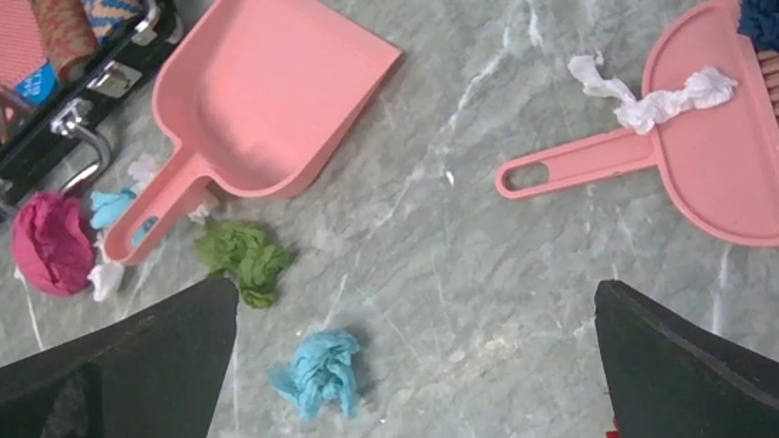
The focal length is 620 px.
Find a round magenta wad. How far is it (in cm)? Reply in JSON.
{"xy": [53, 241], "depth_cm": 43.1}
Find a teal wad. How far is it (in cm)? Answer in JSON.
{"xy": [318, 372], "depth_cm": 33.1}
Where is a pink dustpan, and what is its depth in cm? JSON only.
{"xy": [275, 85], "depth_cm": 40.1}
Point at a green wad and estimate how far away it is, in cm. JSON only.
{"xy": [244, 259], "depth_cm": 37.6}
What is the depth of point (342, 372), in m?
0.33
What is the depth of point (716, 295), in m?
0.28
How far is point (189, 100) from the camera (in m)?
0.42
